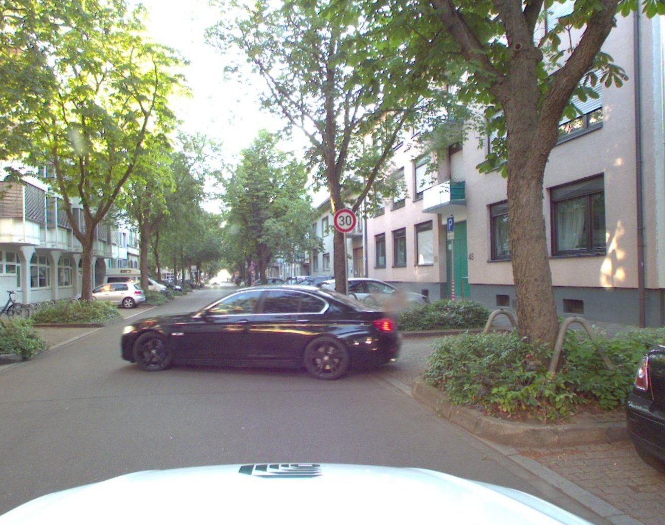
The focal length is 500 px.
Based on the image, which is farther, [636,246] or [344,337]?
[636,246]

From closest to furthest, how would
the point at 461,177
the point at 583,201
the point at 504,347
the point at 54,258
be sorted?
the point at 504,347
the point at 583,201
the point at 461,177
the point at 54,258

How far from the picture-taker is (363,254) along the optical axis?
32521mm

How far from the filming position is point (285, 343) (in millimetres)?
7649

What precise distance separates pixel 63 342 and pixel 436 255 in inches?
595

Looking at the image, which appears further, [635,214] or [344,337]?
[635,214]

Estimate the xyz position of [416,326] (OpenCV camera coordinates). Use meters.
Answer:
(1.96, 1.59, 12.70)

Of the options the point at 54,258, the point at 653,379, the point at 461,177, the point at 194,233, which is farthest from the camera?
the point at 194,233

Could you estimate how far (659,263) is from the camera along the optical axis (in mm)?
11296

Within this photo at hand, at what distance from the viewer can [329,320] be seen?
7.69 metres

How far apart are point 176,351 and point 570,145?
37.2ft

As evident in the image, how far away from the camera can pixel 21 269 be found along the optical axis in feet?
82.8

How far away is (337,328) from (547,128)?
3882mm

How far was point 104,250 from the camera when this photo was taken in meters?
40.4

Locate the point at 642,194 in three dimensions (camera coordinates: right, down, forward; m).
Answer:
(6.44, -1.42, 11.56)

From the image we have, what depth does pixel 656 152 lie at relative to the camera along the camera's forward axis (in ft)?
37.1

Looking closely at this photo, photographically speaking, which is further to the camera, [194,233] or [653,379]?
[194,233]

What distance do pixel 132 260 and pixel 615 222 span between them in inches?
2095

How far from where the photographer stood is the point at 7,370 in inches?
334

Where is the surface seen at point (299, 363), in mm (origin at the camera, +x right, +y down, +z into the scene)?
(-567, 1552, 7668)

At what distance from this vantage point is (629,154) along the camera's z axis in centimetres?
1205

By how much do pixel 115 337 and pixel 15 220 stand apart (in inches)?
536

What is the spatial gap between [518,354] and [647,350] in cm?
151
